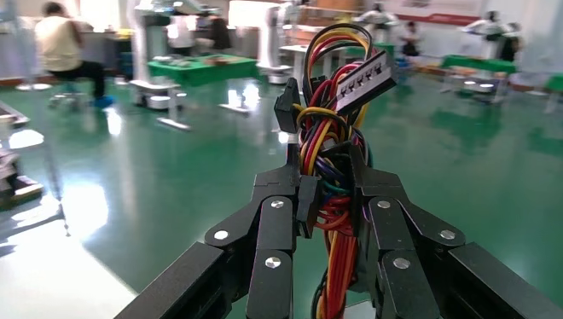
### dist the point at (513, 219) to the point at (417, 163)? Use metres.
0.94

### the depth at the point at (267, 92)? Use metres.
4.98

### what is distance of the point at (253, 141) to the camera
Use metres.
3.41

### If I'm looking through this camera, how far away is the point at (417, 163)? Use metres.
3.16

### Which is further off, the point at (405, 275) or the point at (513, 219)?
point at (513, 219)

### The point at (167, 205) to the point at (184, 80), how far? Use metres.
1.57

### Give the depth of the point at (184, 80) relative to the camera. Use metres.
3.55

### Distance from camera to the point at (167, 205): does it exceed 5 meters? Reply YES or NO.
NO.

